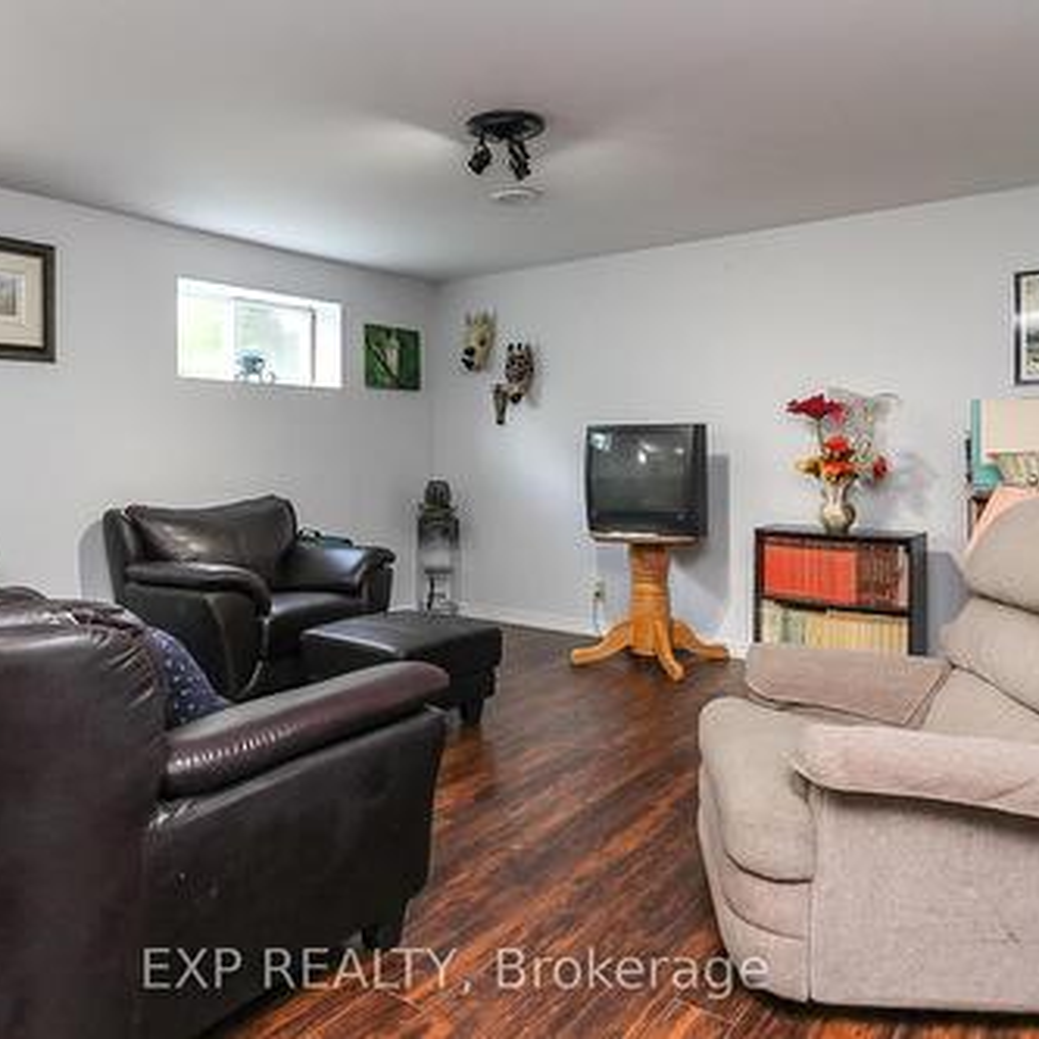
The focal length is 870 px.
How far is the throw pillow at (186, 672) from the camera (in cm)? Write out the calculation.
Endpoints: (152, 626), (178, 727)
Real size ≈ 19.3 cm
Apparent size = √((178 − 152)² + (727 − 626)²) = 104 px
Depth = focal length × real size / apparent size = 870 × 19.3 / 104 = 161.5 cm
